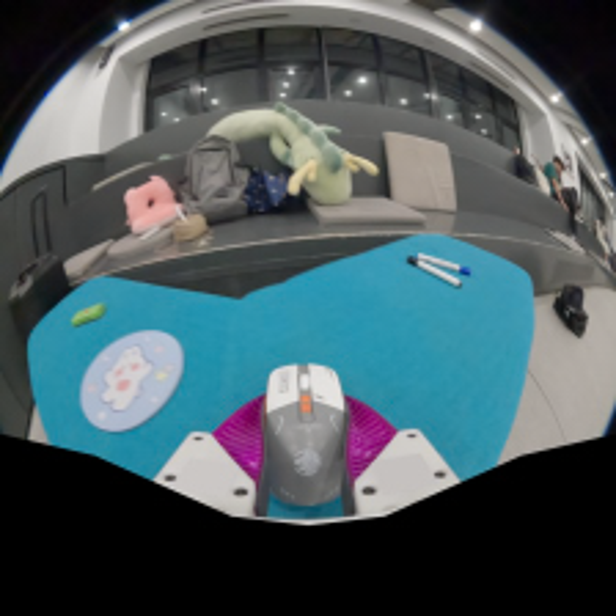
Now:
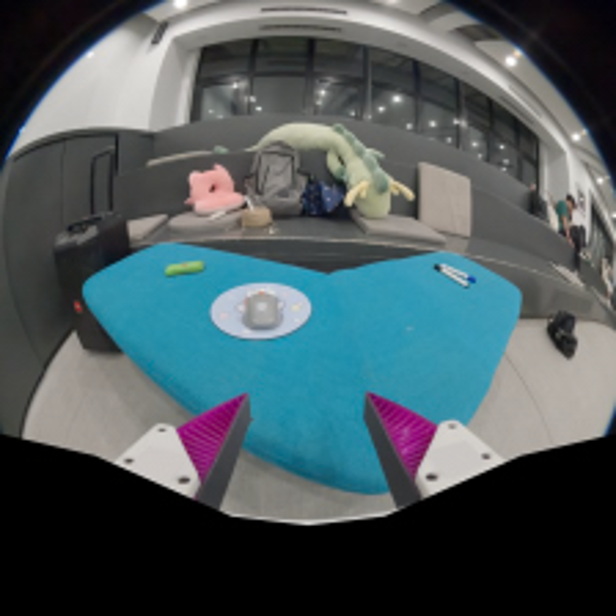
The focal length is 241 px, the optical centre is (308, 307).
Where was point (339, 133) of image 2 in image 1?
[282, 113]
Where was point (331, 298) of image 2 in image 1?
[218, 350]
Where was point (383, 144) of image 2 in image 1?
[341, 119]
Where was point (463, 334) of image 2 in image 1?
[451, 395]
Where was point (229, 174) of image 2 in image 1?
[167, 183]
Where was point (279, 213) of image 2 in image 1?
[218, 217]
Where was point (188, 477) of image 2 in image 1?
on the gripper
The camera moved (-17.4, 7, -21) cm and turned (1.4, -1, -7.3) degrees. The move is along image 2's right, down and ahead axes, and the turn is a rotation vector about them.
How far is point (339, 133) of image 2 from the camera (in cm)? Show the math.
Same point in image 1: (282, 113)
Lens distortion: too large to triangulate
Depth by eye ≈ 112.3 cm
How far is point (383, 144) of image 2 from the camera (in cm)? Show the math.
Same point in image 1: (341, 119)
Lens distortion: too large to triangulate
Depth by eye ≈ 164.5 cm
